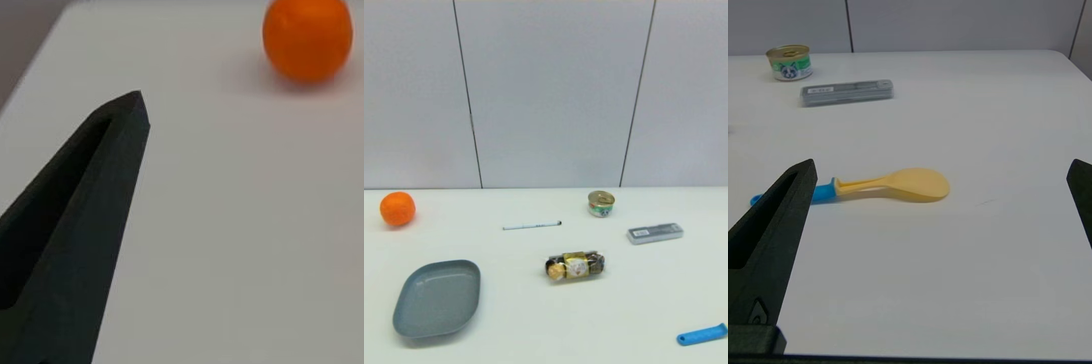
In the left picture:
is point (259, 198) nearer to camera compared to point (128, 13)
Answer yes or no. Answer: Yes
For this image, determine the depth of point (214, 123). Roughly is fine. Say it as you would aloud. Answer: Nineteen inches
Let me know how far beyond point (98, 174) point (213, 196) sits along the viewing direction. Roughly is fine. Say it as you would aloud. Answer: Thirteen inches
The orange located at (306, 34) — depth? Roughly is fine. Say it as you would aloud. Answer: Eighteen inches
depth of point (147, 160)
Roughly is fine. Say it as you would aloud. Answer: Nineteen inches
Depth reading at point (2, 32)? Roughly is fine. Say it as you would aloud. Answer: Twenty-eight inches
